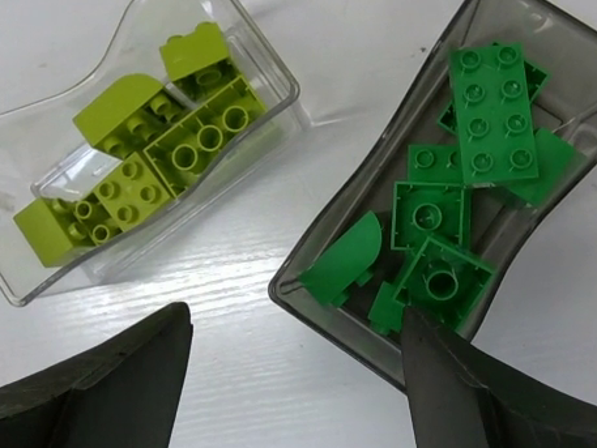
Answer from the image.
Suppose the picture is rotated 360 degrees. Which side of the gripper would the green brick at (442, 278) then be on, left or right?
Right.
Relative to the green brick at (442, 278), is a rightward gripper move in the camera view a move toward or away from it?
Toward.
